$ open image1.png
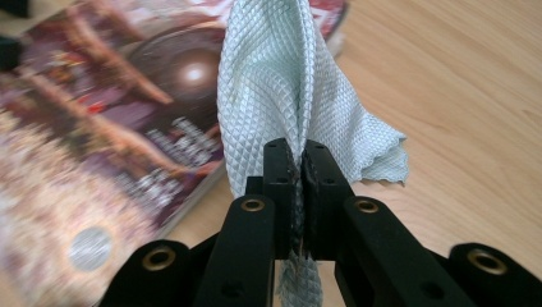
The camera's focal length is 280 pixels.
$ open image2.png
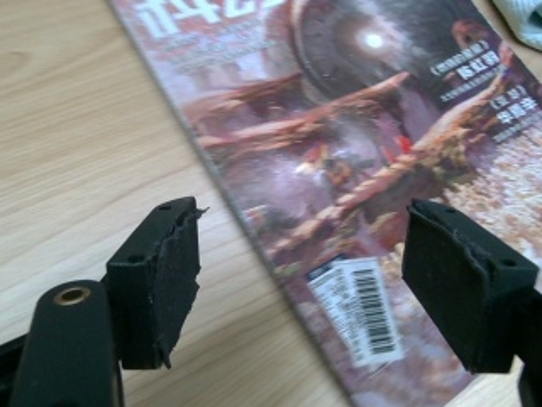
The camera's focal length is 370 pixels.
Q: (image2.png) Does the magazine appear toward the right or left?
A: right
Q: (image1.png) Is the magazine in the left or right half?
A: left
